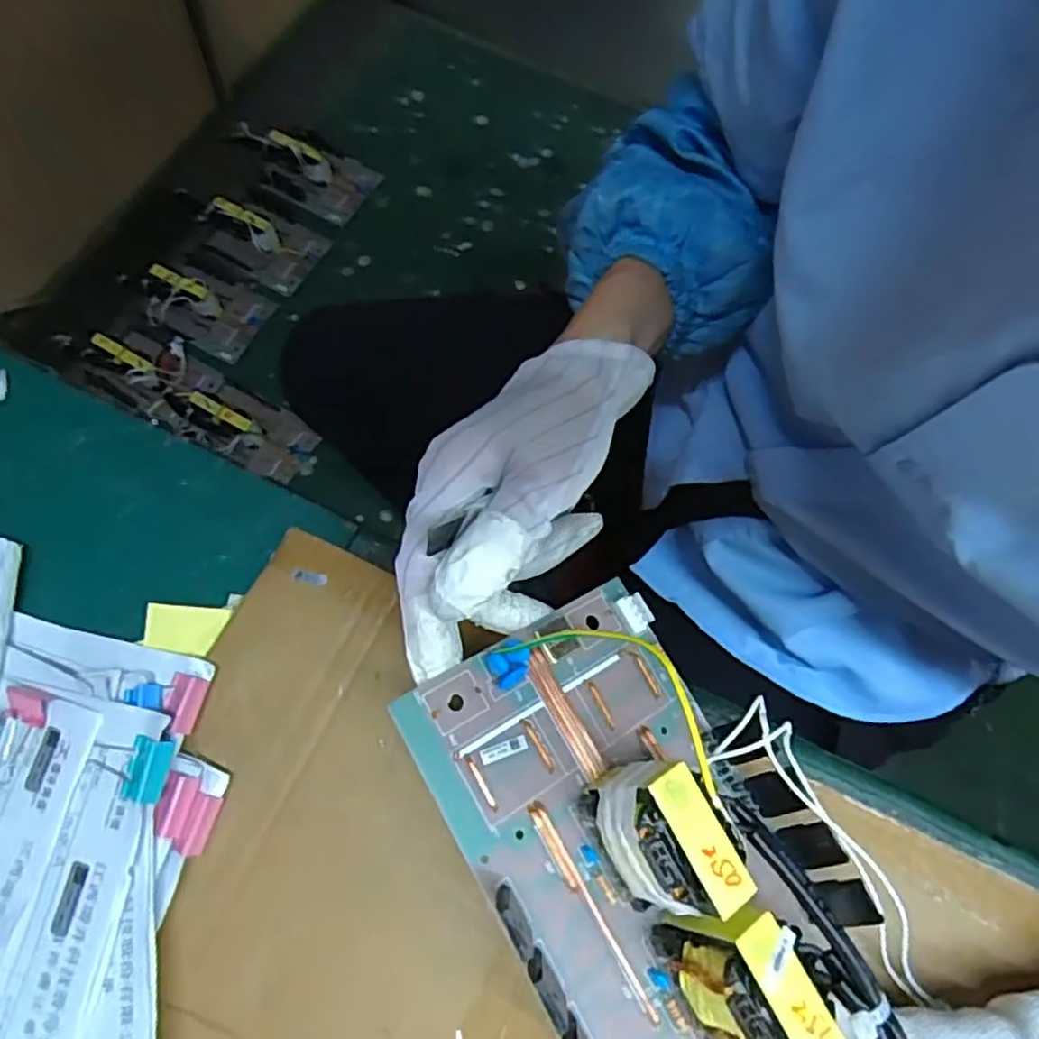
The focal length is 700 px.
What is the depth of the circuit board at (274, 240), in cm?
100.6
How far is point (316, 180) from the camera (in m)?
1.01
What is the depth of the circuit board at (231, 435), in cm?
91.3
